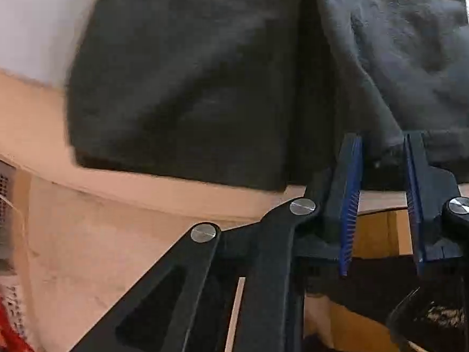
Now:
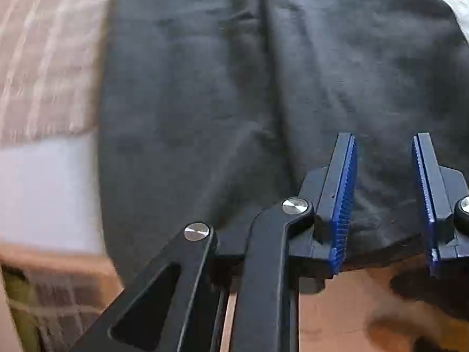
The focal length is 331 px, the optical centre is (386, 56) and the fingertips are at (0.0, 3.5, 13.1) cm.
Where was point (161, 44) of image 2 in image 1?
out of view
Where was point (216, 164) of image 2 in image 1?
[219, 33]
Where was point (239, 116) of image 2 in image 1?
[254, 3]
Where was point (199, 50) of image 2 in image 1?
out of view
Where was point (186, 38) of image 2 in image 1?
out of view
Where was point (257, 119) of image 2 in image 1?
[273, 10]
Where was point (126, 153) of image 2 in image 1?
out of view
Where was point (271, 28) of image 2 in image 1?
out of view
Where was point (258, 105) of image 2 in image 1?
[276, 1]
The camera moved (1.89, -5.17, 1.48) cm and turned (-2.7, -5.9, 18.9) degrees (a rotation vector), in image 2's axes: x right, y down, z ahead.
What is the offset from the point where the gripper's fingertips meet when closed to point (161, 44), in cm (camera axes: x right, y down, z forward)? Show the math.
Match in image 1: out of view, so can't triangulate
Depth by eye ≈ 18.6 cm
Right of the camera ≈ -15.2 cm
Down from the camera ≈ -0.8 cm
From the fingertips = (right, down, depth) - fingertips = (-15.2, -0.8, 18.6) - (0.0, 3.5, 13.1) = (-15.2, -4.3, 5.5) cm
Is that point where the fingertips would close? no
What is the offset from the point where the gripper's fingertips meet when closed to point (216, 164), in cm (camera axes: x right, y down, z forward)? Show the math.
Match in image 1: (219, 33)
Lens distortion: too large to triangulate
Depth by eye ≈ 15.7 cm
Right of the camera ≈ -9.3 cm
Down from the camera ≈ 5.9 cm
From the fingertips = (right, down, depth) - fingertips = (-9.3, 5.9, 15.7) - (0.0, 3.5, 13.1) = (-9.3, 2.4, 2.6) cm
Is that point where the fingertips would close? no
